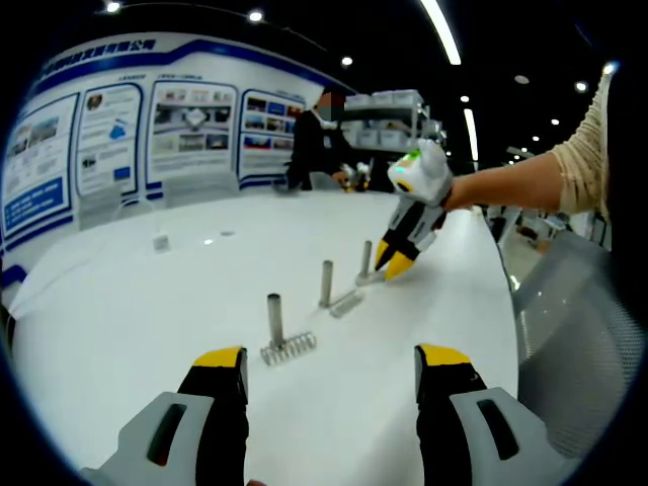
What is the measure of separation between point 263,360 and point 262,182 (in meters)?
2.460

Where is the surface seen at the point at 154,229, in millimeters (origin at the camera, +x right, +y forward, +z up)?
(-520, 489, 58)

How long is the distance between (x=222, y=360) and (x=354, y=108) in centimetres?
296.5

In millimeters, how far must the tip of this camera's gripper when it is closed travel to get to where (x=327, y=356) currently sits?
80

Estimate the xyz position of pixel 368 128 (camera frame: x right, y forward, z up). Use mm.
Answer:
(589, 2733, 1752)

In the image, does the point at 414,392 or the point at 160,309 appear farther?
the point at 160,309

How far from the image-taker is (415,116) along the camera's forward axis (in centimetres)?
181.5

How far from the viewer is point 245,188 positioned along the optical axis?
2215 mm

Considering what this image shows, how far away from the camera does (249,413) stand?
117 millimetres

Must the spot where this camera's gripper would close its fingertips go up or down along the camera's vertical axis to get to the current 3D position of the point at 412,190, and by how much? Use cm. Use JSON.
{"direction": "up", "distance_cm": 13.5}

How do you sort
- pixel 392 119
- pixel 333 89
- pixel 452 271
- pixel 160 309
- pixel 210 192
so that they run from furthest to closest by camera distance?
1. pixel 392 119
2. pixel 333 89
3. pixel 210 192
4. pixel 452 271
5. pixel 160 309

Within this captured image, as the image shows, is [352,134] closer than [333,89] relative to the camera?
No

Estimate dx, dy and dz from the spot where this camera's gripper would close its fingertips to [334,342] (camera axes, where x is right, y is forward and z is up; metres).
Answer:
(0.004, 0.086, -0.036)

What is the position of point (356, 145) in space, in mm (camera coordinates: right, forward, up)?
(390, 2605, 1373)

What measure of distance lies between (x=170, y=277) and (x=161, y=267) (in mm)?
54

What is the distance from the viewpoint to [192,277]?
0.935ft

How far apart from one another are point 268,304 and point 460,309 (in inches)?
10.09

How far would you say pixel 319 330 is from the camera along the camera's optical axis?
21.7cm

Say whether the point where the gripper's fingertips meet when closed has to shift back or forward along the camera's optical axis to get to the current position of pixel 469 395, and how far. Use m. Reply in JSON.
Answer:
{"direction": "back", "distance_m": 0.062}

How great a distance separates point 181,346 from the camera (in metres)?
0.163

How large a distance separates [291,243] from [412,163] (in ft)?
0.973

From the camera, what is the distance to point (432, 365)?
8.2 centimetres

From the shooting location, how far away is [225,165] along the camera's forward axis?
194.3 centimetres

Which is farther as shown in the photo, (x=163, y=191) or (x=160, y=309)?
(x=163, y=191)

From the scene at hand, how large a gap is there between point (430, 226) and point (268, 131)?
2477 mm

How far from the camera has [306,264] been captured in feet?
1.197

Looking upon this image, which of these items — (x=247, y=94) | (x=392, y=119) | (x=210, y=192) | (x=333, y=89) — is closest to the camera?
(x=210, y=192)
